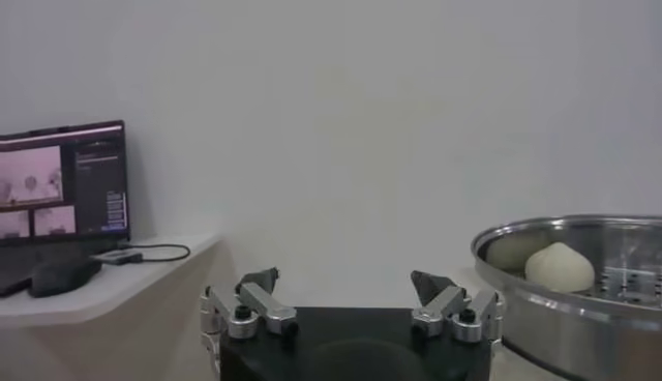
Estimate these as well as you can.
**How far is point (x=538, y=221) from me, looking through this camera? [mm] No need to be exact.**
approx. 475 mm

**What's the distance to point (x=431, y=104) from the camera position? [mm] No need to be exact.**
approx. 652 mm

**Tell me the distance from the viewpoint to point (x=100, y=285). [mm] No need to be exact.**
approx. 470 mm

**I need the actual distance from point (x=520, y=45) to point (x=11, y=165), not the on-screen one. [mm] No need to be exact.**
approx. 1089 mm

